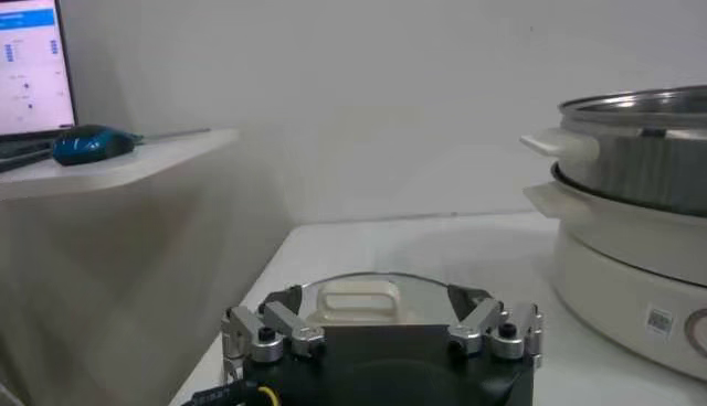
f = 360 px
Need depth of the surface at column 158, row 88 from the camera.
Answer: Approximately 0.692 m.
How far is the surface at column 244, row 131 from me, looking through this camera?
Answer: I'd estimate 0.703 m.
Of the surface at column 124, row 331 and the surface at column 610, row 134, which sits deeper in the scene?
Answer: The surface at column 124, row 331 is deeper.
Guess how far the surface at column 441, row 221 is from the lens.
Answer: Roughly 0.688 m from the viewpoint.
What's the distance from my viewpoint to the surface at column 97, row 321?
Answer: Around 0.893 m.
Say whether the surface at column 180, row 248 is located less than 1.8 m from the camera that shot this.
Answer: Yes
